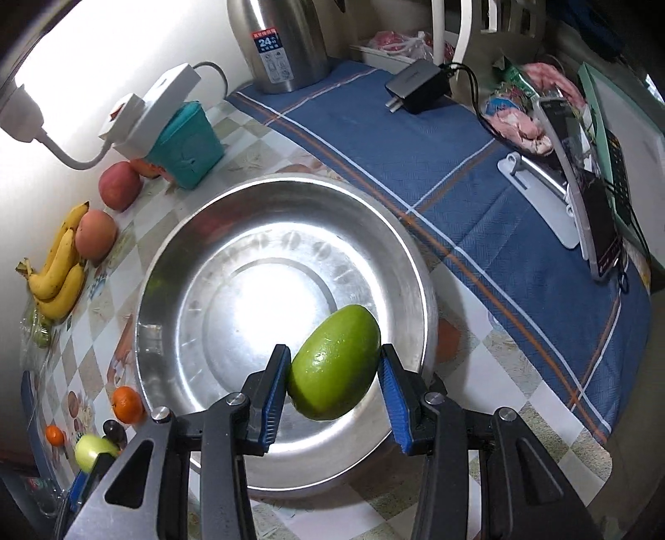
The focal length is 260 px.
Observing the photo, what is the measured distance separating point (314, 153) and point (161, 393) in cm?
26.3

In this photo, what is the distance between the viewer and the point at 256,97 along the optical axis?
313mm

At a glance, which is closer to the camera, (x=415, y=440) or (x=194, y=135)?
(x=415, y=440)

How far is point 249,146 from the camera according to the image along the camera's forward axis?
0.855 ft

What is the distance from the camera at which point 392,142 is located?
0.224m

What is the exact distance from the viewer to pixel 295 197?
191 millimetres

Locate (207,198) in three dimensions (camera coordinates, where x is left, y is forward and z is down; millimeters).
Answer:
(136, 244, -96)

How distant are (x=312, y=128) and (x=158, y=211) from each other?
214mm

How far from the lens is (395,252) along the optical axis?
15.7cm

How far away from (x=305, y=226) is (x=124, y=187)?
0.299 meters

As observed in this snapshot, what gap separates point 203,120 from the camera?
0.211 m

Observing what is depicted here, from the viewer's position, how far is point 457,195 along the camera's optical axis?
19.1 centimetres

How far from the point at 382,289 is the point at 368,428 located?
0.091 metres

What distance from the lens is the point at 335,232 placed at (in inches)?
7.54

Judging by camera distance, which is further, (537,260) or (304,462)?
(537,260)

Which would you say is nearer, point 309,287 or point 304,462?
point 304,462

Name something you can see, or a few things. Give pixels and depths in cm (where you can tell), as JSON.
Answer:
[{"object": "blue cloth", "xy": [415, 145], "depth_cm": 21.8}, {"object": "bowl", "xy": [286, 182], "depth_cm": 18.5}, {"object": "steel kettle", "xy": [286, 41]}]

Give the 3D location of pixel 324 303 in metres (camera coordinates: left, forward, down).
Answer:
(0.005, 0.181, 0.012)
